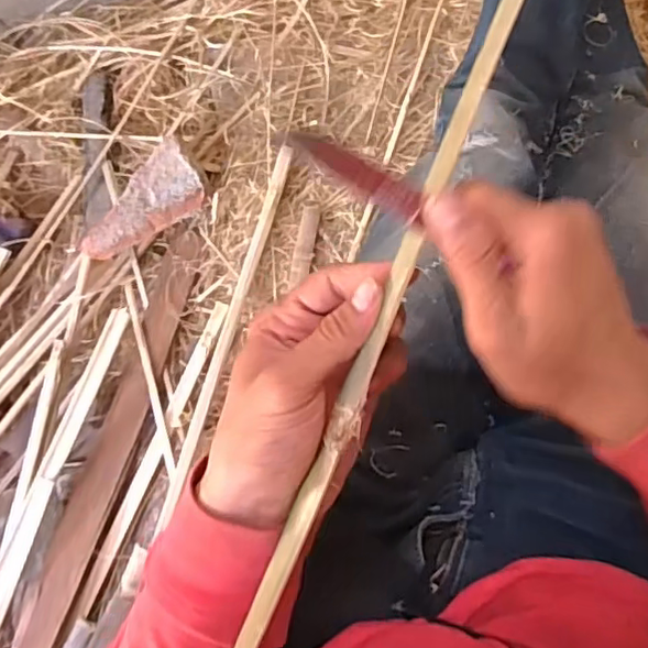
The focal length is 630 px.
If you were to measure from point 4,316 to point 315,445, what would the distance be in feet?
2.499

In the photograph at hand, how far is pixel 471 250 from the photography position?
26.2cm

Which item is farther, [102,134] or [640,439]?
[102,134]

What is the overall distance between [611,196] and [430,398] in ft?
0.862

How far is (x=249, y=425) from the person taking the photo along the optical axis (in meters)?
0.299

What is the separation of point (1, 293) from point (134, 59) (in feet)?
1.223

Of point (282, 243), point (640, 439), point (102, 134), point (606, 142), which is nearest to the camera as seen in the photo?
point (640, 439)

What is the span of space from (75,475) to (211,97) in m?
0.530

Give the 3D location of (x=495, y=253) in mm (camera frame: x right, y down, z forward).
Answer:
(76, -32, 261)

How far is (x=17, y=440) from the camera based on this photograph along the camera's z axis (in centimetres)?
93.3

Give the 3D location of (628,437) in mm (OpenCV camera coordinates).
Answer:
(140, 50, 277)

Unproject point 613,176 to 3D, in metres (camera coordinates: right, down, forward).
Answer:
(0.281, -0.143, 0.553)

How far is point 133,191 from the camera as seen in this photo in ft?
2.818

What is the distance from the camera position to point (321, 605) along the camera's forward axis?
0.426m

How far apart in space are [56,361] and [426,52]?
64.0 cm

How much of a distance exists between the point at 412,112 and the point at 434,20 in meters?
0.136

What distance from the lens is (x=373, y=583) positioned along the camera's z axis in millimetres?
434

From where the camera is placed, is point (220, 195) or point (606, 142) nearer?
point (606, 142)

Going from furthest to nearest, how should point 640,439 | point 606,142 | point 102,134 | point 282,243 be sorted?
point 102,134 > point 282,243 > point 606,142 > point 640,439

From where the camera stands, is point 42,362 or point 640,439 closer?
point 640,439

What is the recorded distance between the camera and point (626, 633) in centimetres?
44.0

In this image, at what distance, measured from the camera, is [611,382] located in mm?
271

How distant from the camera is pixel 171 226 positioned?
35.52 inches
